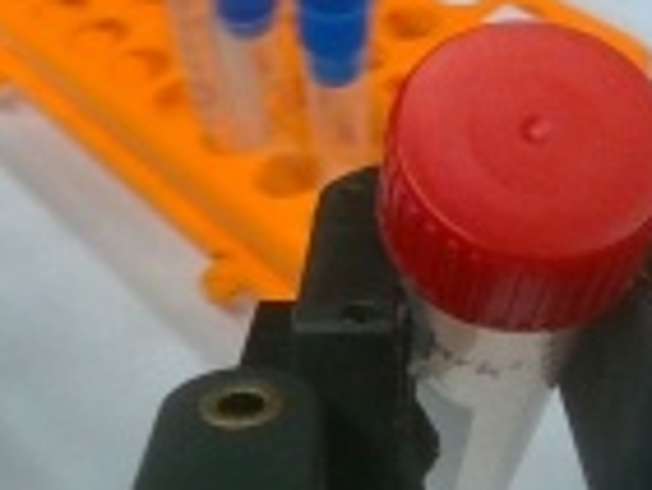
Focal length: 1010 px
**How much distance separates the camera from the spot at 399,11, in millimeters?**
The spot at 399,11 sits about 303 mm away.

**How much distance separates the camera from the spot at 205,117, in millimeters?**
The spot at 205,117 sits about 259 mm away.

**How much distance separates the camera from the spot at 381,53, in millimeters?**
The spot at 381,53 sits about 292 mm away.

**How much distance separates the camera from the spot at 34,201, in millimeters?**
The spot at 34,201 sits about 333 mm away.

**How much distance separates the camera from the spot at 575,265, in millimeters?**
The spot at 575,265 sits about 61 mm away.

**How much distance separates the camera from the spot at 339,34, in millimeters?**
The spot at 339,34 sits about 200 mm away.

